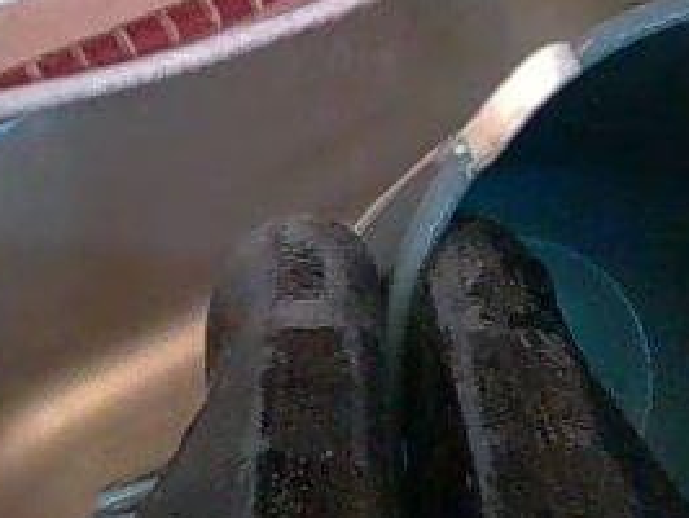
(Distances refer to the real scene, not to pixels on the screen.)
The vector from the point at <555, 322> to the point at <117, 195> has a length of 37 cm.
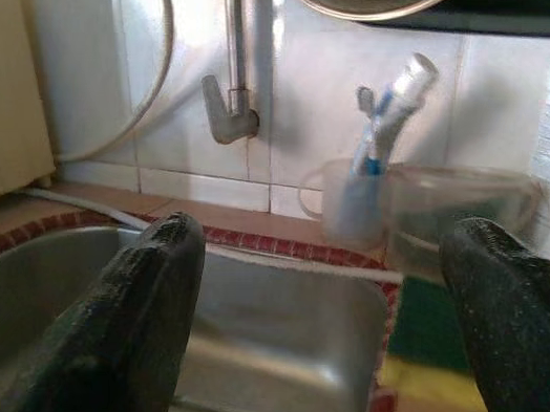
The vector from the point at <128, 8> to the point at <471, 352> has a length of 53 cm.
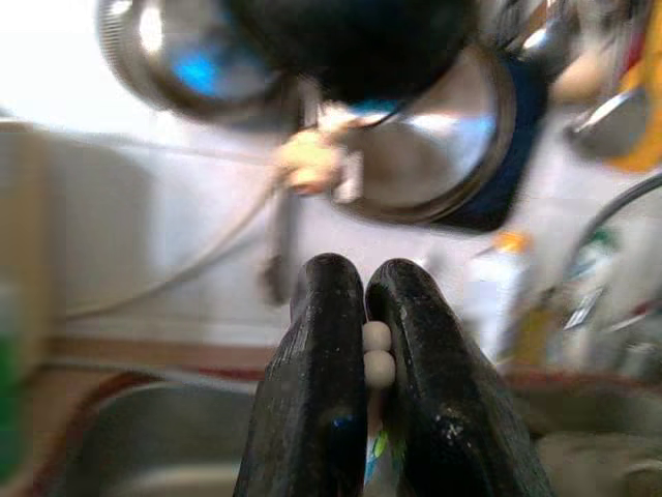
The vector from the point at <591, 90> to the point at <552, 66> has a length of 7 cm.
